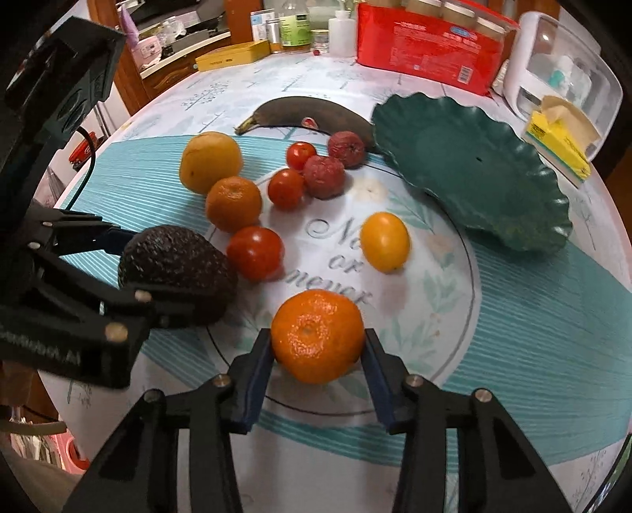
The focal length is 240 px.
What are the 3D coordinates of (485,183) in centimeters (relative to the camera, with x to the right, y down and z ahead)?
(16.0, -8.4, 17.8)

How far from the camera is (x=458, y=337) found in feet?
0.42

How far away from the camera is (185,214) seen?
18.2cm

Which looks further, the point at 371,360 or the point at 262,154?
the point at 262,154

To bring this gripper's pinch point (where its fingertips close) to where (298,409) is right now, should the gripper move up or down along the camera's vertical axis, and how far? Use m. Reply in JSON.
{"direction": "down", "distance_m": 0.040}

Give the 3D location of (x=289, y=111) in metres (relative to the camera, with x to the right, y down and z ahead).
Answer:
(-0.028, -0.165, 0.209)

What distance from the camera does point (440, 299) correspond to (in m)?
0.14

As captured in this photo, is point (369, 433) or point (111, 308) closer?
point (111, 308)

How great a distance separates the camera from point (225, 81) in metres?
0.34

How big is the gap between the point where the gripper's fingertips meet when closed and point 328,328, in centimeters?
3.3

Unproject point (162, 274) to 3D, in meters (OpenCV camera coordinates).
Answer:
(-0.075, 0.002, 0.100)

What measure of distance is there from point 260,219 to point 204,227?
47 mm

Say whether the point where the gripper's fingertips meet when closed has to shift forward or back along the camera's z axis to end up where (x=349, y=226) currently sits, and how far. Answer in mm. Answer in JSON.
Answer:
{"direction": "forward", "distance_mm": 38}

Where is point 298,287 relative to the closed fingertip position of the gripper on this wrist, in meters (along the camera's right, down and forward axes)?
(-0.013, -0.027, 0.020)

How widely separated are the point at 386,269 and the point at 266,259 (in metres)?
0.07

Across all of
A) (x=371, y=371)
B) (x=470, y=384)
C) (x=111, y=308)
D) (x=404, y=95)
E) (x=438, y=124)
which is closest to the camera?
(x=111, y=308)

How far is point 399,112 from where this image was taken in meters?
0.22

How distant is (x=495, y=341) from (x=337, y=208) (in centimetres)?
14.9

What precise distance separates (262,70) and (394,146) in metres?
0.38

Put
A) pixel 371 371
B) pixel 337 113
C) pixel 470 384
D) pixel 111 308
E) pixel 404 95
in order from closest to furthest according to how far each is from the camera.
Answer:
1. pixel 111 308
2. pixel 371 371
3. pixel 470 384
4. pixel 337 113
5. pixel 404 95

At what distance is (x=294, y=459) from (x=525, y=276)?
21.1cm

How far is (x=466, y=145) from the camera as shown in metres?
0.21

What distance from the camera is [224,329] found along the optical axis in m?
0.14

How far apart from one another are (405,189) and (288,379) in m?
0.17

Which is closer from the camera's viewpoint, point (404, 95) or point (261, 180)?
point (261, 180)

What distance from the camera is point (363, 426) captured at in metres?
0.11

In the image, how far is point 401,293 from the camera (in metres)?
0.14
